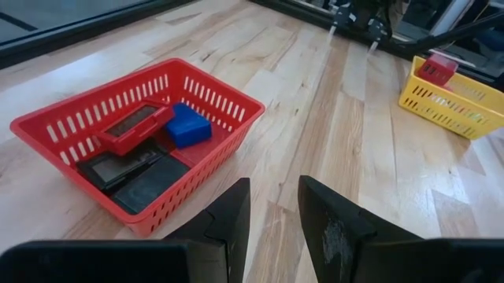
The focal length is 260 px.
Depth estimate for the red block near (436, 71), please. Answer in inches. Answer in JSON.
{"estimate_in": 16.0}
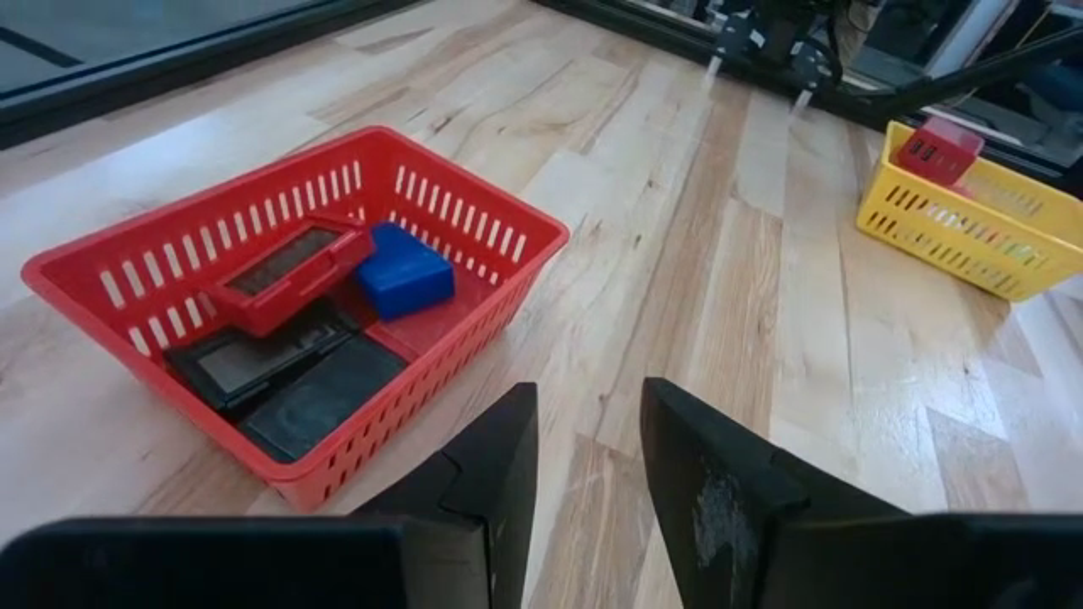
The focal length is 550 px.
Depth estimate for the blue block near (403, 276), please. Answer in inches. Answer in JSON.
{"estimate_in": 9.0}
